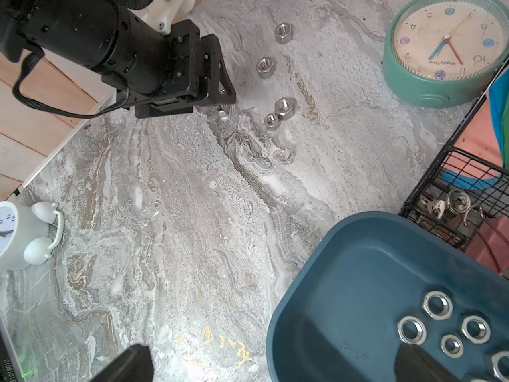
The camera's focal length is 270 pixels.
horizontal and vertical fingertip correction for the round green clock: Right by 188 mm / up by 105 mm.
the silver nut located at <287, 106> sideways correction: Right by 11 mm.
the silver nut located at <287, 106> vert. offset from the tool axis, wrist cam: Up by 37 mm.
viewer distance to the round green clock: 295 mm.
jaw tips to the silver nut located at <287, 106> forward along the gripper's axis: 314 mm.
